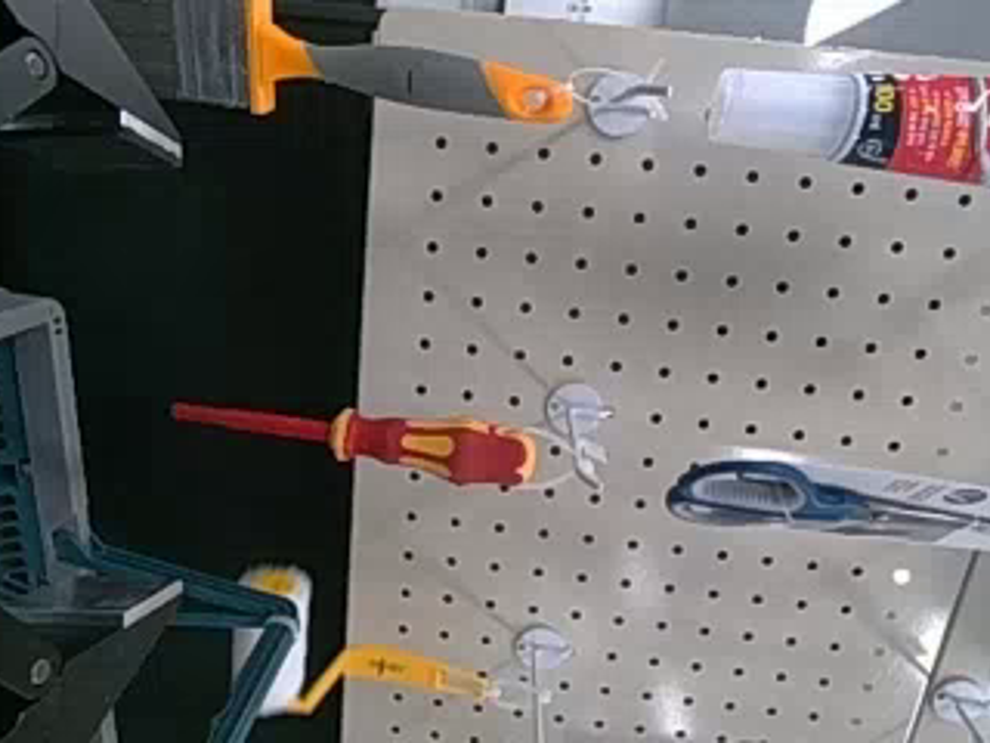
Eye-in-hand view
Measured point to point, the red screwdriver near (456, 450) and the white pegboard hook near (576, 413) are 117 mm apart.
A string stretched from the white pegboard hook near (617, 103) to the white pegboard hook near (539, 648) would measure 347 mm.
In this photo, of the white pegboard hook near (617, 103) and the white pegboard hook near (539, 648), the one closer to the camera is the white pegboard hook near (617, 103).
